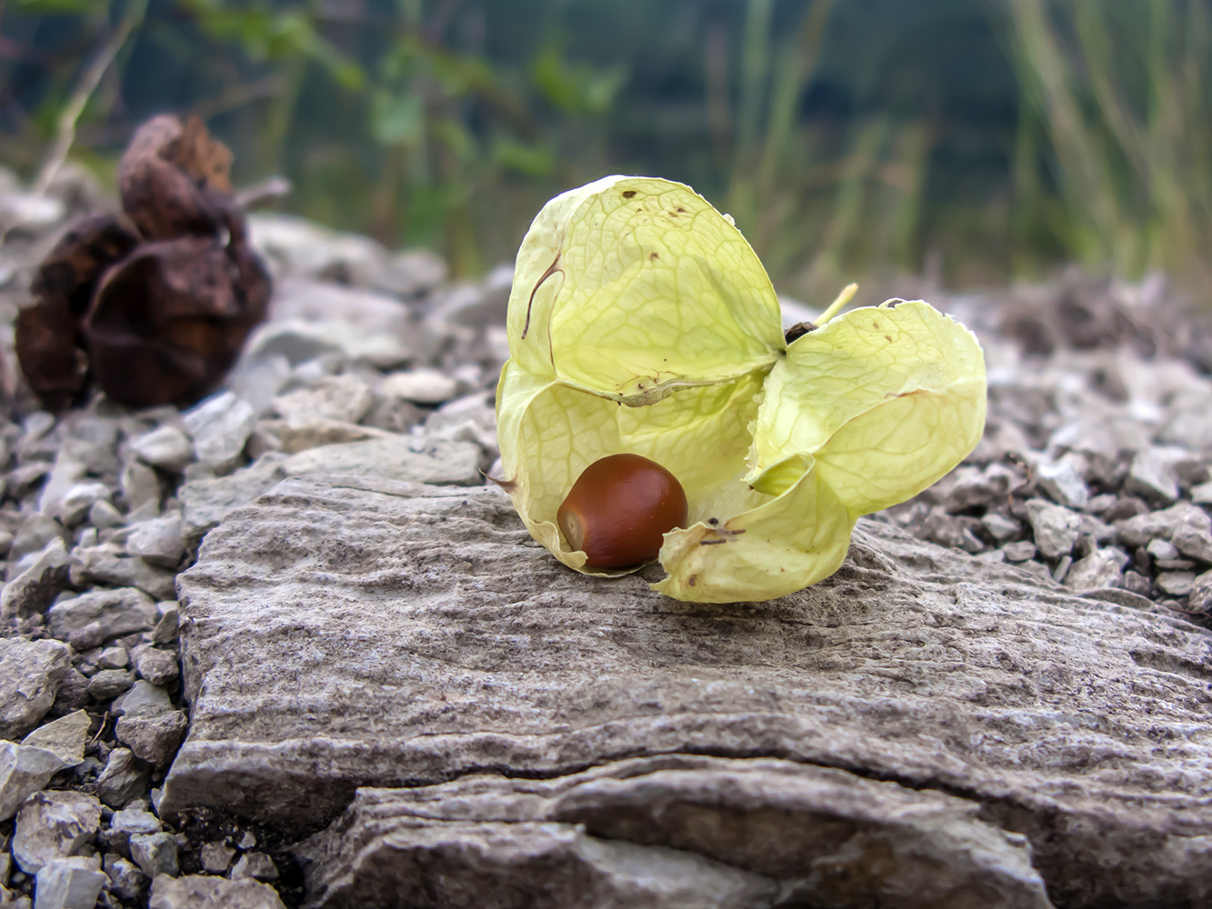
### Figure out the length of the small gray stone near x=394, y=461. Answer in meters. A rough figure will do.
roughly 0.02 m

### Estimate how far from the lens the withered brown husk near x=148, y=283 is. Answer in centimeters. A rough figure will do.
roughly 13 cm

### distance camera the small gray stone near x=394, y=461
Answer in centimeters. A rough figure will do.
roughly 12 cm

